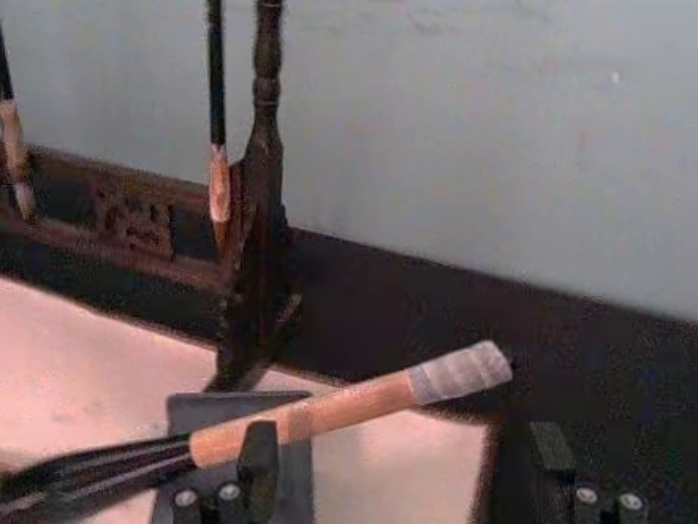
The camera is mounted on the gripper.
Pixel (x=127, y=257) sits 34.5 centimeters from the camera.
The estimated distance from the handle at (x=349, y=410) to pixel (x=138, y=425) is 15.1 centimeters.
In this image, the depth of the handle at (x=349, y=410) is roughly 21.6 centimeters.
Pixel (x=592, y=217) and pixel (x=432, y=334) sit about 13.8 centimeters from each other.
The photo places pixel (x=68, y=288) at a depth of 40.6 centimeters.
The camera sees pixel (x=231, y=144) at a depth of 48.8 centimeters.
